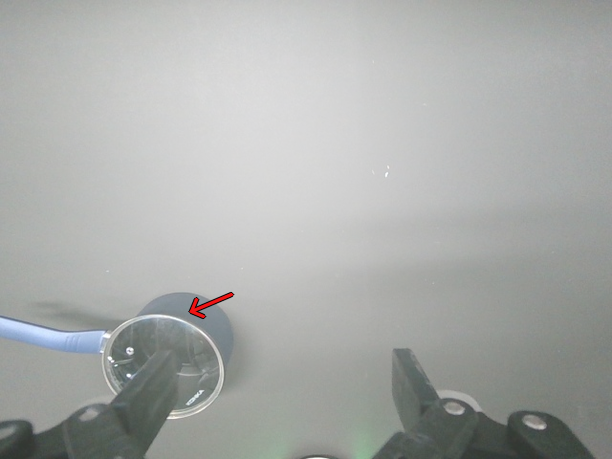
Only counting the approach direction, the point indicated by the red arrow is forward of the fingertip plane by 371 mm.
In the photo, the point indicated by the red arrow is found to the left of the gripper.
